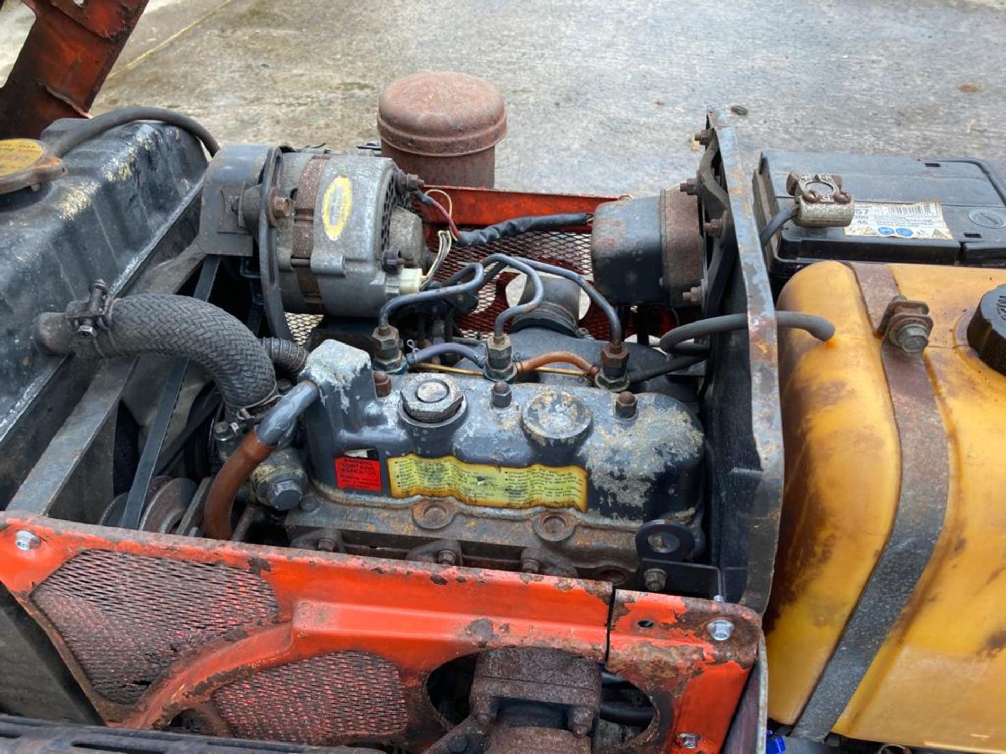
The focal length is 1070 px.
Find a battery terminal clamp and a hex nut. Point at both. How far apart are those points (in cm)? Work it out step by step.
Battery terminal clamp: at (820, 200), depth ≈ 89.7 cm
Hex nut: at (432, 399), depth ≈ 86.6 cm
Gap in the image plane ≈ 36.2 cm
Depth gap = 89.7 - 86.6 = 3.1 cm
Distance = √(gap in the image plane² + depth gap²) = √(36.2² + 3.1²) = 36.3 cm
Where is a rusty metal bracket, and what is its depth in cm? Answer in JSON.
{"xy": [906, 518], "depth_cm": 70.8}
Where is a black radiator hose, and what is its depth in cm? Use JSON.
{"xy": [171, 340], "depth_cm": 84.1}
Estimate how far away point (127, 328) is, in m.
0.84
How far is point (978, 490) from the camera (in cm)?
70.4
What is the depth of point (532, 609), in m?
0.75
